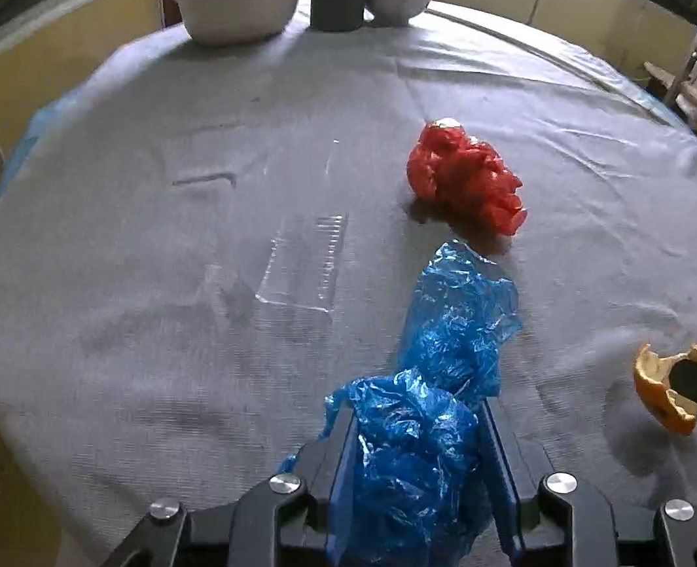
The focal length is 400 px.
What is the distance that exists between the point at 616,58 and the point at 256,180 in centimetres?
165.4

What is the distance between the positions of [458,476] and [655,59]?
182.5 centimetres

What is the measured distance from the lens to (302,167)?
276mm

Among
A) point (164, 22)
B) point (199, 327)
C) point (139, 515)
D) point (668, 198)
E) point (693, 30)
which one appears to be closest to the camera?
point (139, 515)

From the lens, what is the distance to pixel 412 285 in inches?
8.51

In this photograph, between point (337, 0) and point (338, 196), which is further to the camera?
point (337, 0)

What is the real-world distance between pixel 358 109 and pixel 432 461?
1.002ft

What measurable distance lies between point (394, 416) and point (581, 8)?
5.504 ft

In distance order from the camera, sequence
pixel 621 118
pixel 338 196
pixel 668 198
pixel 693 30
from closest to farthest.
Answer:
pixel 338 196
pixel 668 198
pixel 621 118
pixel 693 30

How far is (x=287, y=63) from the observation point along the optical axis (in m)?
0.390

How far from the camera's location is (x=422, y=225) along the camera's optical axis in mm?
244

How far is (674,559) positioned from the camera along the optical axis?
0.038 m

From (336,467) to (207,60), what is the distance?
1.559 feet

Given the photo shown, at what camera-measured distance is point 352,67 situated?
38.8 cm

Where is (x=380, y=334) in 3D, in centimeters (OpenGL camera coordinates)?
(1.6, -2.5, -19.8)

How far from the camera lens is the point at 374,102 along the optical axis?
1.110 ft

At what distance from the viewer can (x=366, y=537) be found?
9.3cm

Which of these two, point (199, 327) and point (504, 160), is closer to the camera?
point (199, 327)

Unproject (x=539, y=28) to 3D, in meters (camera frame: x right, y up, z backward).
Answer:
(0.683, 1.006, -1.198)

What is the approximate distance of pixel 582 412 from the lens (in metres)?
0.171

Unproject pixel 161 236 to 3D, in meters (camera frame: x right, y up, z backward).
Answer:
(-0.119, 0.030, -0.234)

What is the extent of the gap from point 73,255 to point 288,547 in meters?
0.248
